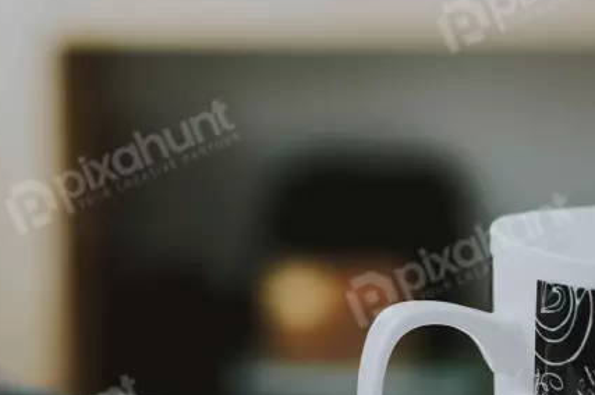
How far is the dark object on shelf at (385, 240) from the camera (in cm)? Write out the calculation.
Edges: (260, 253), (485, 253)
Real size: about 24.5 cm
Size in pixels = 485 - 260 = 225 px
Focal length: about 1430 px
Distance = focal length * real size / size in pixels = 1430 * 24.5 / 225 = 155.7 cm
